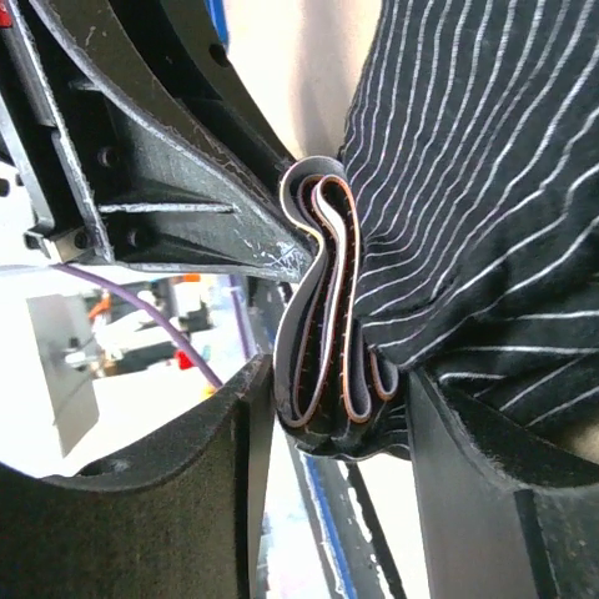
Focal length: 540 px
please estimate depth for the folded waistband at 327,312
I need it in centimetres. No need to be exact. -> About 15 cm.
